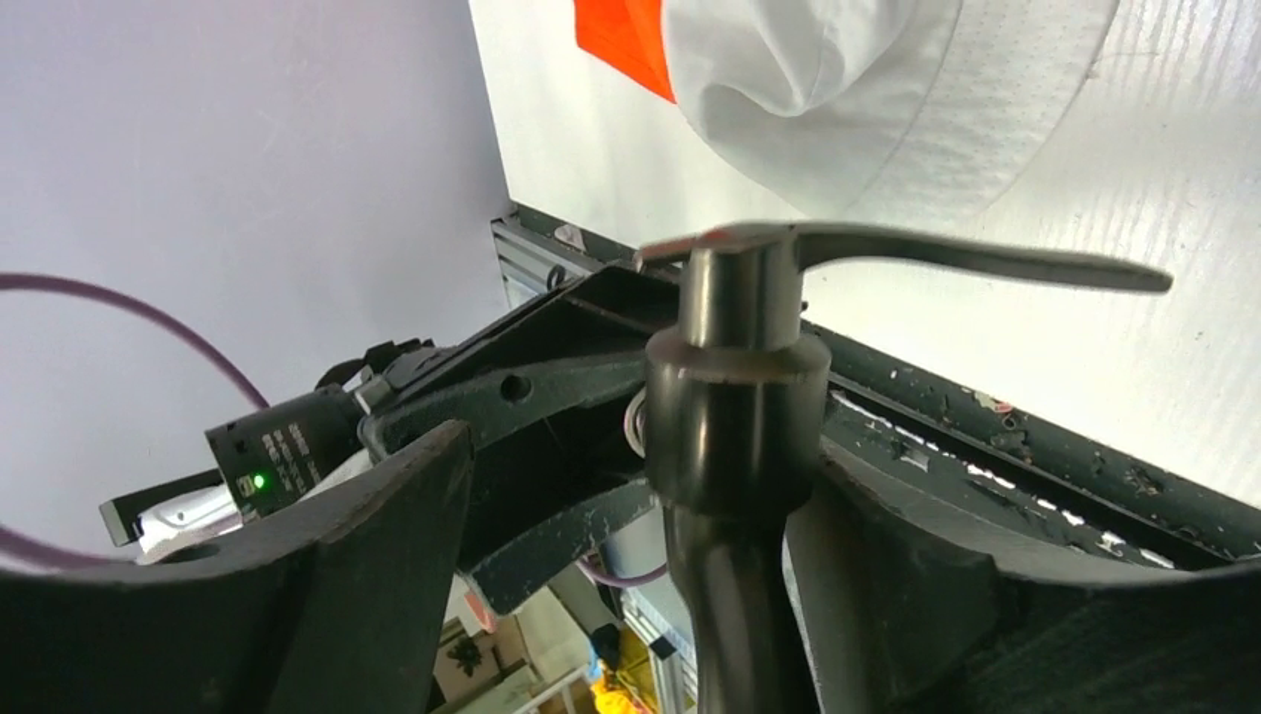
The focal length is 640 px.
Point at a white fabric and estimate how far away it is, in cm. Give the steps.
Location: (878, 104)
Edge pixels: (684, 113), (1062, 113)
Size in the image = 1062 - 684 = 378 px
True size ≈ 14.8 cm
Distance from the camera = focal length * true size / size in the image = 640 * 14.8 / 378 = 25.1 cm
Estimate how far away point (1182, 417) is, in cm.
25.3
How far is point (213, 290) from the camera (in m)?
0.649
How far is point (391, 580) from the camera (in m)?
0.099
